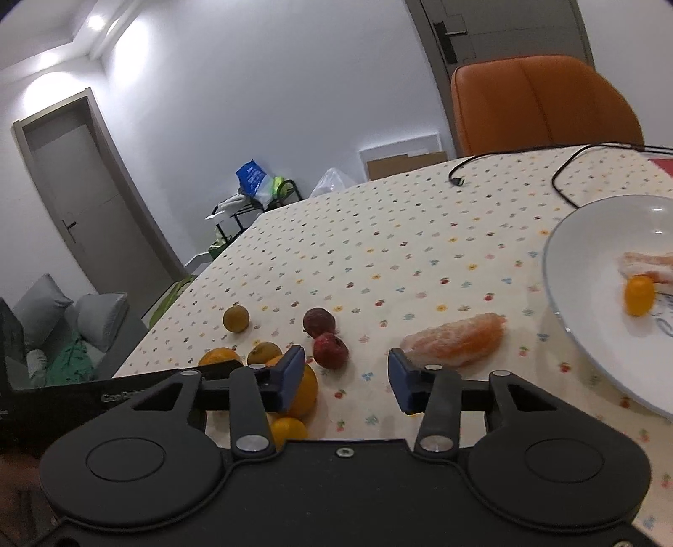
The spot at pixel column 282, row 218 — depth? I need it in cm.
53.9
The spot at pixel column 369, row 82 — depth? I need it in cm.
141.7
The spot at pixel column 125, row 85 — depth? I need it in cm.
171.9
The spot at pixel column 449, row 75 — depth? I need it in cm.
126.3
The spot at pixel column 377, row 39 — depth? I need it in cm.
125.1
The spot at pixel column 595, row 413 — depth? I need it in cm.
11.4
